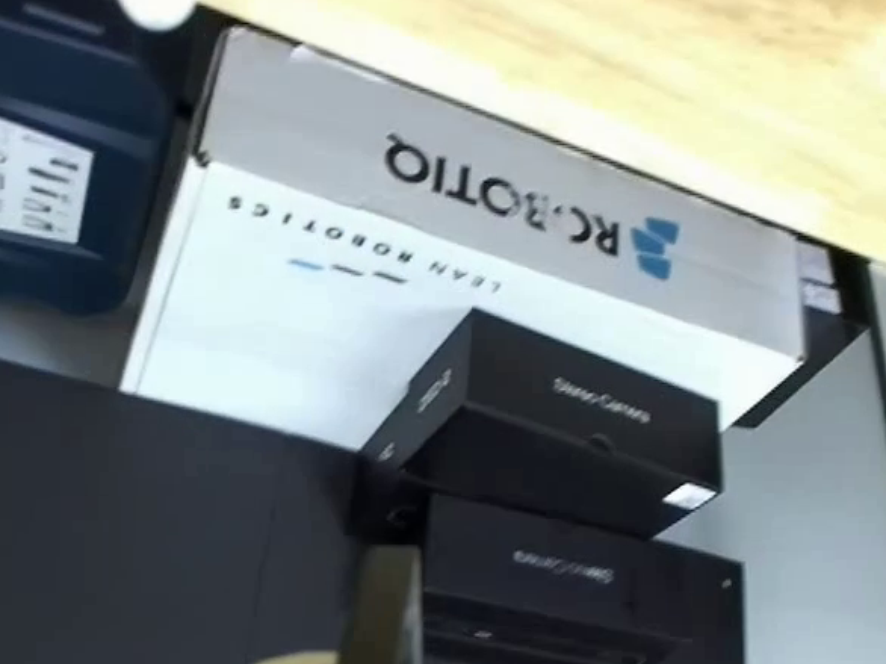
In the real world, the longest dimension of the dark box at column 532, row 427 is about 8.6 inches.
For the dark box at column 532, row 427, the width is 4.7 inches.
The estimated depth of the dark box at column 532, row 427 from the camera is 27.6 inches.
